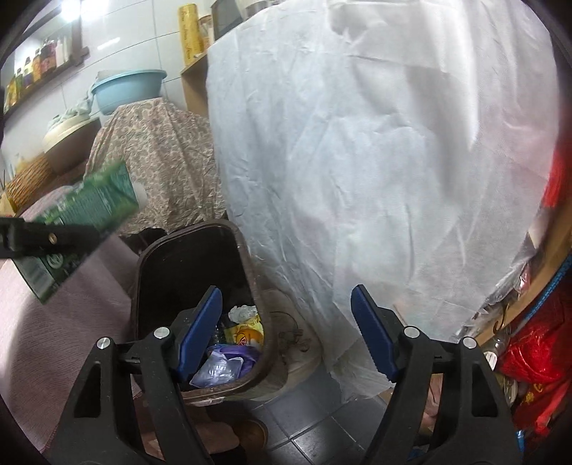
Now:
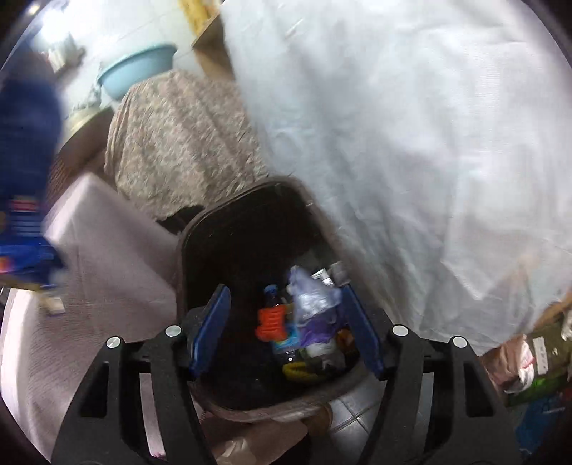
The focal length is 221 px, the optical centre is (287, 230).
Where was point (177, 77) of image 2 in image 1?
[160, 106]
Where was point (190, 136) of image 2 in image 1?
[162, 164]
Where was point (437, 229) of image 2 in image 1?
[328, 276]
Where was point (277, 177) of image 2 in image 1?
[222, 220]
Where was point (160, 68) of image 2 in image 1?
[148, 91]
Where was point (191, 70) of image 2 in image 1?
[175, 97]
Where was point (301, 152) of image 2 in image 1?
[249, 198]
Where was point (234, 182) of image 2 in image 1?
[195, 213]
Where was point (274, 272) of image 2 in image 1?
hidden
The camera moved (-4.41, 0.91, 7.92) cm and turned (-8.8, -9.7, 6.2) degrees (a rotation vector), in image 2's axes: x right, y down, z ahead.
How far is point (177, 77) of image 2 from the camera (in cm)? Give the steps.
In image 1: (160, 106)
Lens distortion: too large to triangulate
Depth ≈ 52.9 cm
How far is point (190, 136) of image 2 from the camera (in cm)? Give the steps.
In image 1: (162, 164)
Lens distortion: too large to triangulate
Depth ≈ 64.4 cm
